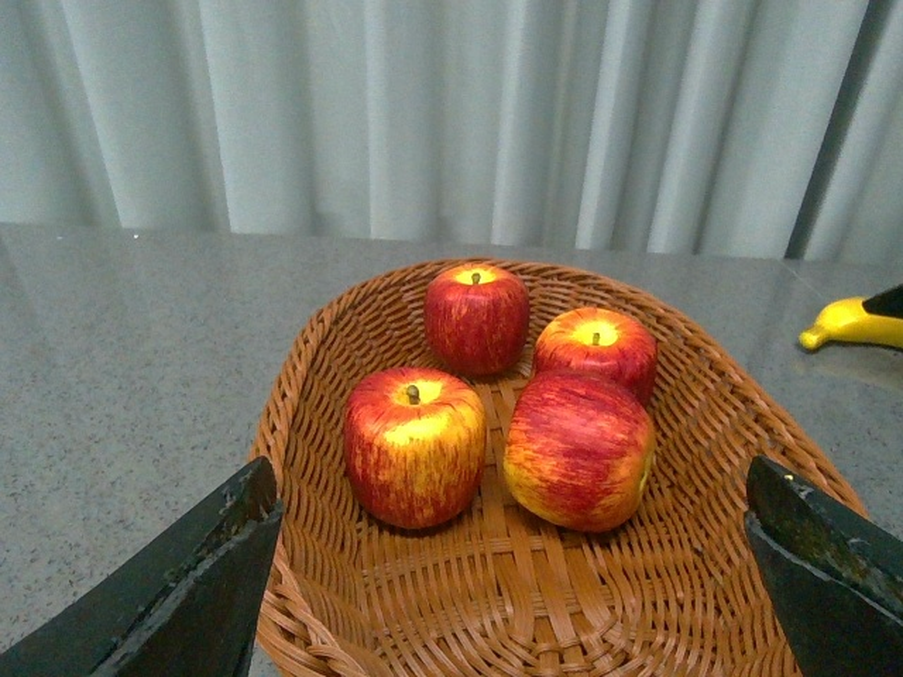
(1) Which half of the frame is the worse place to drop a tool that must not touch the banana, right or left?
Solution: right
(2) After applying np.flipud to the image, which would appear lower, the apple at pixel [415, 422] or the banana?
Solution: the banana
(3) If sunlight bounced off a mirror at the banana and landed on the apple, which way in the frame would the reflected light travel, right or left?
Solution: left
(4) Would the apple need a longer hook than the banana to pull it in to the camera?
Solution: no
